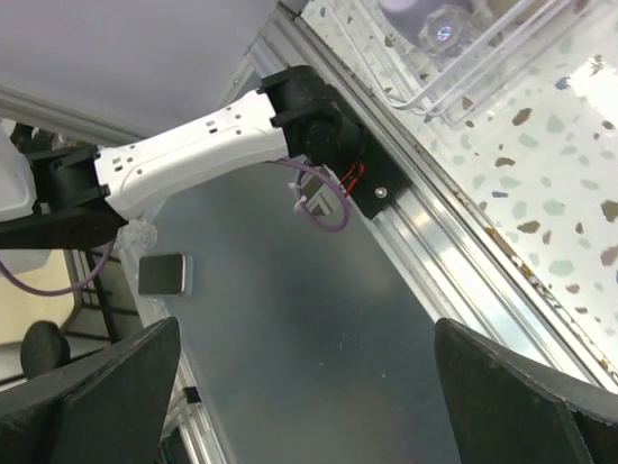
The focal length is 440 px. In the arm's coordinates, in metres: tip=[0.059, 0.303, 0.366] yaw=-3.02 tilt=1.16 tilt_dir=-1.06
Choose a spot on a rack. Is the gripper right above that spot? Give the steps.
Rack: at (432, 87)
Going straight down, the gripper lands at: (553, 334)
Error right in the picture ≈ -0.056 m
Error up in the picture ≈ 0.216 m
Picture right, in the arm's axes = (cos(yaw), sin(yaw)) = (cos(-3.02), sin(-3.02)) = (-0.993, -0.121)
Picture up, in the arm's axes = (-sin(yaw), cos(yaw)) = (0.121, -0.993)
Move = error right × picture right + error up × picture up = -0.056 × (-0.993, -0.121) + 0.216 × (0.121, -0.993) = (0.082, -0.208) m
Target = tip + move = (0.059, 0.303) + (0.082, -0.208) = (0.141, 0.095) m
Distance to move = √(0.082² + (-0.208)²) = 0.224 m
Lined up (within 0.02 m)? 0.224 ≥ 0.02, so no
